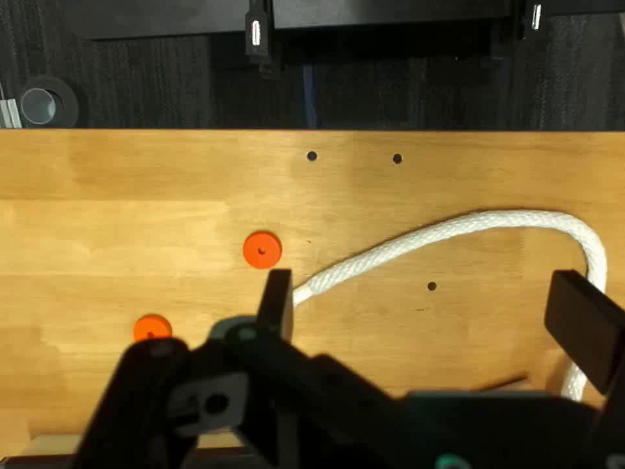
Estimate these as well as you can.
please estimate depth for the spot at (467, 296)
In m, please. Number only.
0.480
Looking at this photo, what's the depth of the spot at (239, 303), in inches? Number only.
19.4
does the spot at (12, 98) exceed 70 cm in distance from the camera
yes
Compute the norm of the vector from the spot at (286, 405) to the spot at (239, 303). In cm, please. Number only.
40.8
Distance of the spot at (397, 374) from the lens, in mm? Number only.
503
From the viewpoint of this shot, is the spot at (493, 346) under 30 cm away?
no
